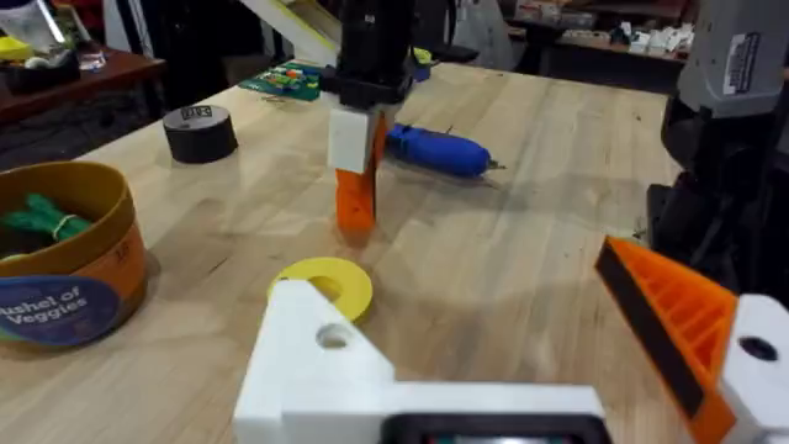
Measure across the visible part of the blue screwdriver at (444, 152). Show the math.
Actual span ≈ 4.7 cm
Edges: (440, 172), (449, 135)
Span in pixels = √((449 - 440)² + (172 - 135)²) = 38 px
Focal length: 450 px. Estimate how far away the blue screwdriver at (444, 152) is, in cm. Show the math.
Depth = focal length · actual span / span in pixels = 450 · 4.7 / 38 = 55.7 cm
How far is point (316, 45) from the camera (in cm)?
37.4
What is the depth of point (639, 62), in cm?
167.1
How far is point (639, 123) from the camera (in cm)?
72.2
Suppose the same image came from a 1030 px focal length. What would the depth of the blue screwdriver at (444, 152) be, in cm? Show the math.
Depth = focal length · actual span / span in pixels = 1030 · 4.7 / 38 = 127.4 cm
